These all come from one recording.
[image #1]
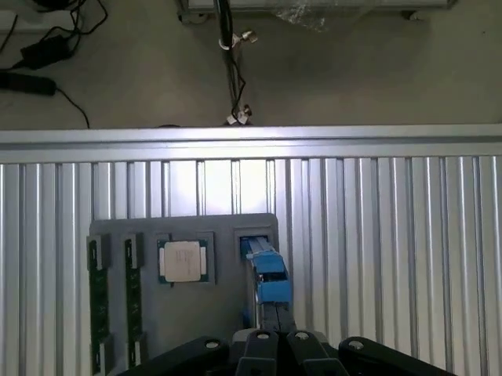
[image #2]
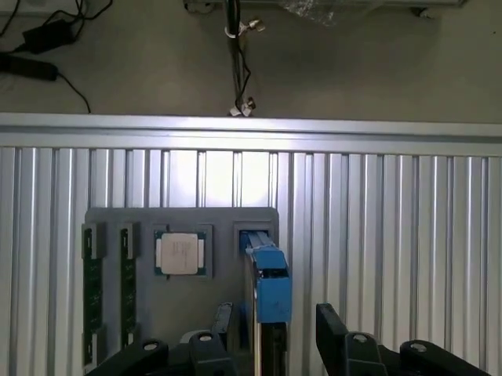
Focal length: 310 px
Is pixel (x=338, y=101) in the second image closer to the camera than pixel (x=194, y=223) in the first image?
no
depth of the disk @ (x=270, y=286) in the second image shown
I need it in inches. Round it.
7 in
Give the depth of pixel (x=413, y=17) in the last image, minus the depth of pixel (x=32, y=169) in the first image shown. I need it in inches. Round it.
35 in
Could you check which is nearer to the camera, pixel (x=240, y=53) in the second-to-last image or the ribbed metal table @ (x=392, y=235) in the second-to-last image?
the ribbed metal table @ (x=392, y=235) in the second-to-last image
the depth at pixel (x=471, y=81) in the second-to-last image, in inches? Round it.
49 in
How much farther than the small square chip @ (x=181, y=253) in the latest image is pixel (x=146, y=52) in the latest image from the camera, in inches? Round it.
34 in
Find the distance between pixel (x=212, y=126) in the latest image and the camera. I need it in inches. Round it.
13 in
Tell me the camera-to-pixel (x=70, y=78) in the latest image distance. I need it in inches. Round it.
46 in
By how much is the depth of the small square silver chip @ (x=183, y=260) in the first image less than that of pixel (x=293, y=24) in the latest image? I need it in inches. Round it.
35 in
